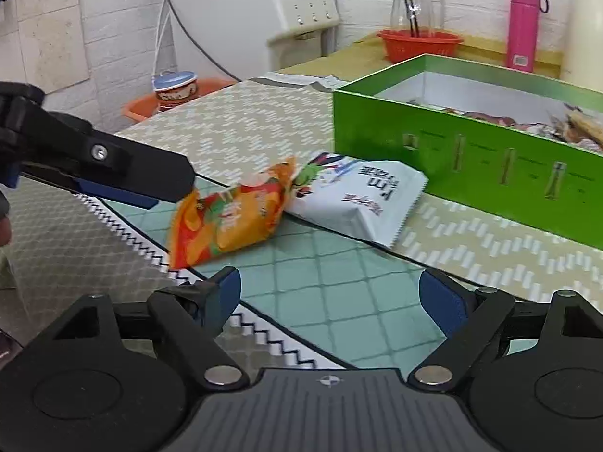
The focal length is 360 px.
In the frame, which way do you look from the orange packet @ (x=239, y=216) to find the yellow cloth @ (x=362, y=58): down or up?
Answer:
up
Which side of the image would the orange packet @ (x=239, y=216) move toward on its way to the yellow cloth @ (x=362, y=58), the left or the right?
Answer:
right
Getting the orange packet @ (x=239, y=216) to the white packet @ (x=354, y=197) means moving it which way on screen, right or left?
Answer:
right
